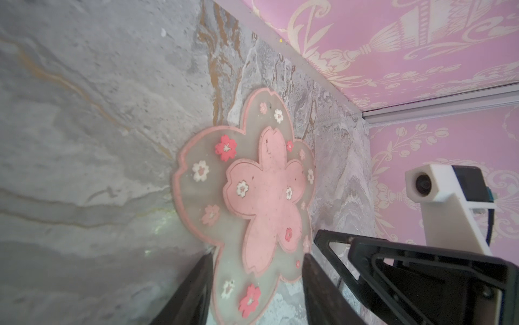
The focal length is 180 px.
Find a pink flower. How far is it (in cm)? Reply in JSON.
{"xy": [226, 148], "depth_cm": 11.3}
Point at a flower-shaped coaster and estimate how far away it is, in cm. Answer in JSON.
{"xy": [244, 185], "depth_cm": 12.2}
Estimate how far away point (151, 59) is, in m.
0.08
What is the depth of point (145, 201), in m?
0.08
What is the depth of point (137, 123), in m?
0.08
